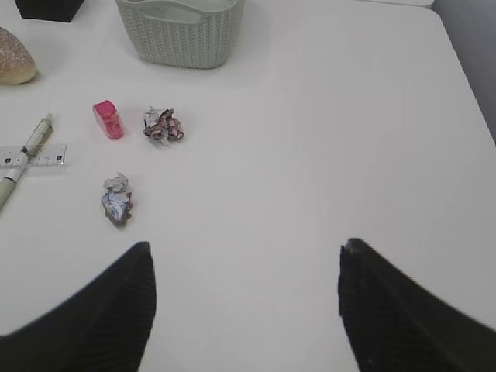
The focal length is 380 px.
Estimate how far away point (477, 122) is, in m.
0.481
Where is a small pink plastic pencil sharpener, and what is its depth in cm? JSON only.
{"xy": [107, 116], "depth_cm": 40.5}
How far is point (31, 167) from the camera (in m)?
0.398
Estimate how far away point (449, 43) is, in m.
0.584
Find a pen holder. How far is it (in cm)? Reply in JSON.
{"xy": [191, 34], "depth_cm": 45.5}
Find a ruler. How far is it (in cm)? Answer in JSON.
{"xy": [50, 155], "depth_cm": 39.8}
